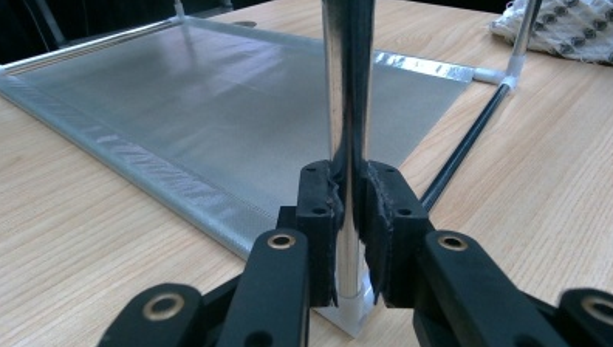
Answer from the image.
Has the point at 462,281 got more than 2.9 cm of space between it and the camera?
Yes
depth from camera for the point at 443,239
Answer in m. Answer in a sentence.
The point at 443,239 appears at a camera distance of 0.071 m.
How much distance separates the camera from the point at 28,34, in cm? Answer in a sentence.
From where the picture was taken, the point at 28,34 is about 147.7 cm away.
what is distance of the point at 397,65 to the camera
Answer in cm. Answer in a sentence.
The estimated depth of the point at 397,65 from the camera is 34.2 cm.
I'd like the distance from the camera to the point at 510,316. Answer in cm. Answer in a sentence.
In this image, the depth of the point at 510,316 is roughly 5.0 cm.
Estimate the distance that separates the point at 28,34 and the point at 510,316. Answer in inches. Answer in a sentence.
In the real scene, the point at 28,34 and the point at 510,316 are separated by 78.4 in, point to point.
